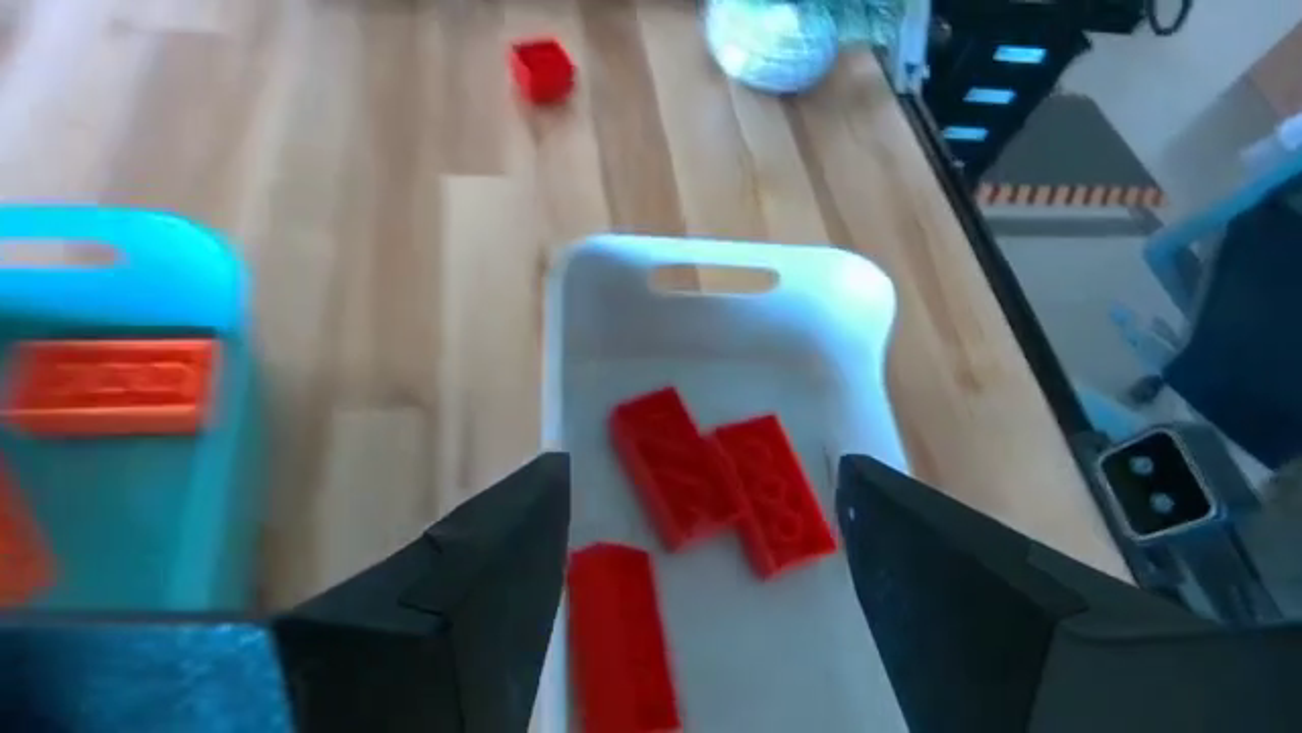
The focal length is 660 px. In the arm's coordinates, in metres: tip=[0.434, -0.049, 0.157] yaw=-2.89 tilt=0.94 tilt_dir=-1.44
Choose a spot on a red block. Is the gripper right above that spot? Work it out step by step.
Red block: pixel (617, 632)
Going straight down, the gripper lands at: (619, 650)
Error right in the image ≈ 0.000 m
Error up in the image ≈ 0.006 m
Image right, in the arm's axes = (cos(yaw), sin(yaw)) = (cos(-2.89), sin(-2.89)) = (-0.969, -0.249)
Image up, in the arm's axes = (-sin(yaw), cos(yaw)) = (0.249, -0.969)
Move = error right * image right + error up * image up = 0.000 * (-0.969, -0.249) + 0.006 * (0.249, -0.969) = (0.001, -0.006) m
Target = tip + move = (0.434, -0.049) + (0.001, -0.006) = (0.435, -0.055) m
Length of the move = sqrt(0.001^2 + (-0.006)^2) = 0.006 m
Lined up (within 0.02 m)? 0.006 < 0.02, so yes
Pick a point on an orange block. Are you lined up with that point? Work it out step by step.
Orange block: pixel (92, 387)
Going straight down, the gripper lands at: (619, 650)
Error right in the image ≈ -0.201 m
Error up in the image ≈ 0.084 m
Image right, in the arm's axes = (cos(yaw), sin(yaw)) = (cos(-2.89), sin(-2.89)) = (-0.969, -0.249)
Image up, in the arm's axes = (-sin(yaw), cos(yaw)) = (0.249, -0.969)
Move = error right * image right + error up * image up = -0.201 * (-0.969, -0.249) + 0.084 * (0.249, -0.969) = (0.216, -0.031) m
Target = tip + move = (0.434, -0.049) + (0.216, -0.031) = (0.650, -0.080) m
Length of the move = sqrt(0.216^2 + (-0.031)^2) = 0.218 m
Lined up (within 0.02 m)? 0.218 >= 0.02, so no
